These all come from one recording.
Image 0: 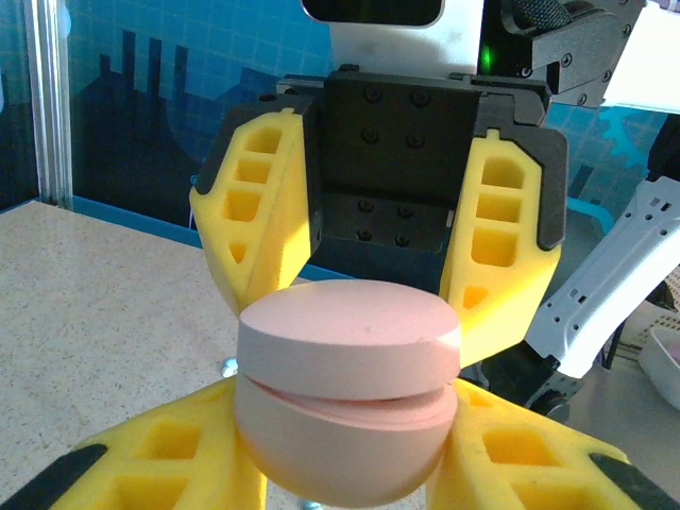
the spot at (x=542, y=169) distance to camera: 4 in
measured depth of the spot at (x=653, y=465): 21 in
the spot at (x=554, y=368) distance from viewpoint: 15 in
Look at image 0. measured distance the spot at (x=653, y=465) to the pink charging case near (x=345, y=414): 26 in
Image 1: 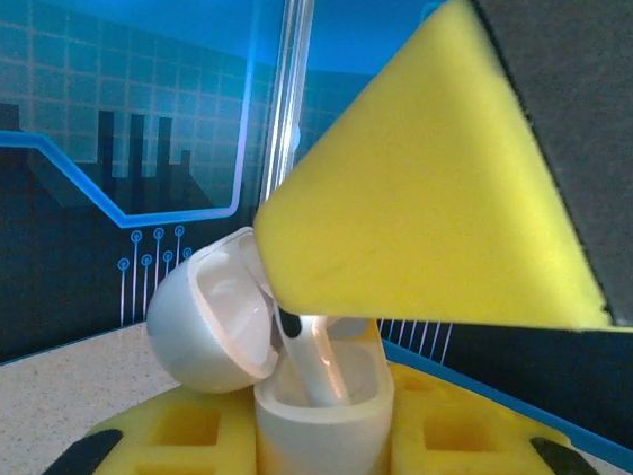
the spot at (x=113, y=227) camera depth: 24 in
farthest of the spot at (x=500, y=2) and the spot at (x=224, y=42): the spot at (x=224, y=42)
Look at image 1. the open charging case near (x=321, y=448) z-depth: 2 in
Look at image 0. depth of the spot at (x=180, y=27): 24 in
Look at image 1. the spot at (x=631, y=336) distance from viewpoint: 20 in
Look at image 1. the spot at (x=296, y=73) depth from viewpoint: 29 in
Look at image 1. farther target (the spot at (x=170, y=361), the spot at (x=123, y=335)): the spot at (x=123, y=335)
